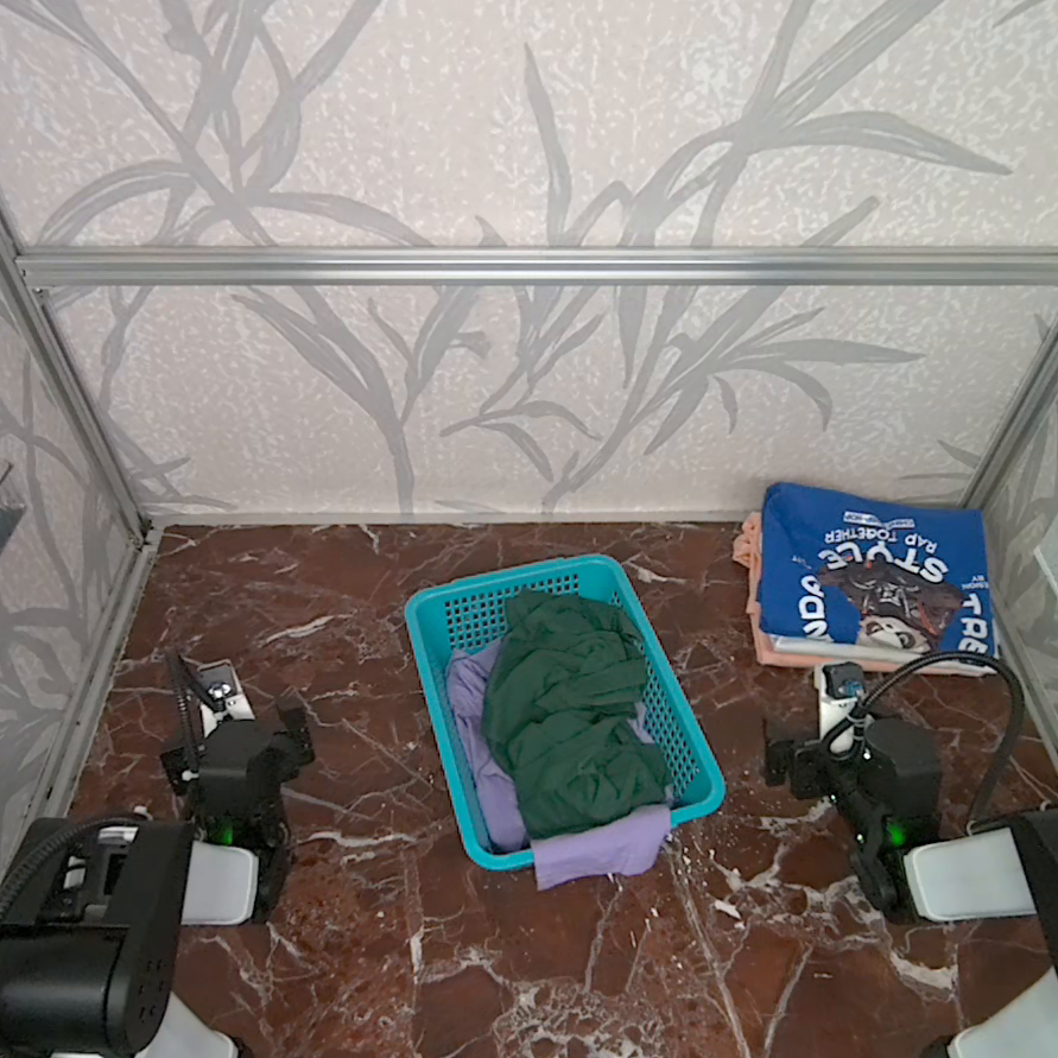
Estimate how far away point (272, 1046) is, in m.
0.81
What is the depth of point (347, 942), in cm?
86.7
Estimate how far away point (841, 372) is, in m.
1.11
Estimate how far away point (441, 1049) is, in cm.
80.5
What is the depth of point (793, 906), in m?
0.89
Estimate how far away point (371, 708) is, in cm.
104.5
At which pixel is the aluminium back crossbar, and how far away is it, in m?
(1007, 267), 0.961 m
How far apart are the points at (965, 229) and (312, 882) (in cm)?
100.0
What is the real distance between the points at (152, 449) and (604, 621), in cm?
65.9
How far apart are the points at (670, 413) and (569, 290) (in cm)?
23.0
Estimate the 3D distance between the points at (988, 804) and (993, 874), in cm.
12.5
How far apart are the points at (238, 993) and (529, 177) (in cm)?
87.2
